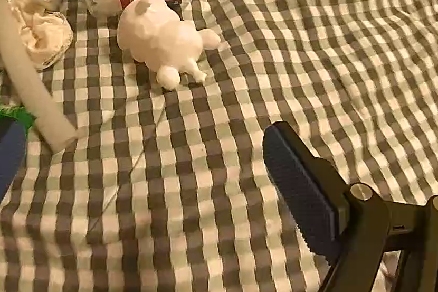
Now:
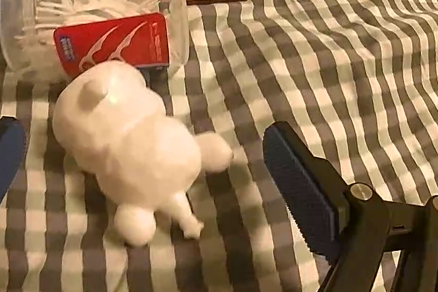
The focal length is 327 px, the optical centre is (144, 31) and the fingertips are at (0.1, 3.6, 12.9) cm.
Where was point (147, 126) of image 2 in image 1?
[171, 24]
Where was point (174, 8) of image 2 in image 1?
out of view
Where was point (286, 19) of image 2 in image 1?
out of view
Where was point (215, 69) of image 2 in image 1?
[210, 6]
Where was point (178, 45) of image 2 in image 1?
out of view
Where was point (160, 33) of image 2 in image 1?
out of view
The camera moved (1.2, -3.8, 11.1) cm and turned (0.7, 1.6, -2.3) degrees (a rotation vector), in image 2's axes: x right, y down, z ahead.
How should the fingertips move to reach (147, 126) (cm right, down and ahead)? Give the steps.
Match in image 1: (171, 24)
Lens distortion: small
Corrected for the turn = (171, 24) rotated by (-0.7, -1.6, 2.3) degrees = (162, 29)
Parallax in y = 29 - 126 = -97 px
Pixels from centre = 29 - 31 = -2 px
Depth = (focal length * move down - pixels from centre * move ahead) / parallax = (327 * (-3.8) - (-2) * 11.1) / (-97) = (-1242.6 - (-22.2)) / (-97) = -1220.4 / (-97) = 12.6 cm
Right of the camera = (x - centre x) * depth / focal length = (147 - 144) * 12.6 / 327 = 0.1 cm
Down from the camera = (y - centre y) * depth / focal length = (126 - 31) * 12.6 / 327 = 3.7 cm
From the fingertips = (right, down, depth) - fingertips = (0.1, 3.7, 12.6) - (0.1, 3.6, 12.9) = (0.0, 0.1, -0.3) cm
If I closed now, would that point be between the fingertips? yes
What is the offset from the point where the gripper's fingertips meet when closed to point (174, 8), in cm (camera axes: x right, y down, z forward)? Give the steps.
Match in image 1: out of view, so can't triangulate
Estimated depth ~ 14.1 cm
Right of the camera = (x - centre x) * depth / focal length = (174 - 144) * 14.1 / 327 = 1.3 cm
Down from the camera = (y - centre y) * depth / focal length = (8 - 31) * 14.1 / 327 = -1.0 cm
From the fingertips = (right, down, depth) - fingertips = (1.3, -1.0, 14.1) - (0.1, 3.6, 12.9) = (1.2, -4.6, 1.2) cm
If I closed now, would that point be between the fingertips? no
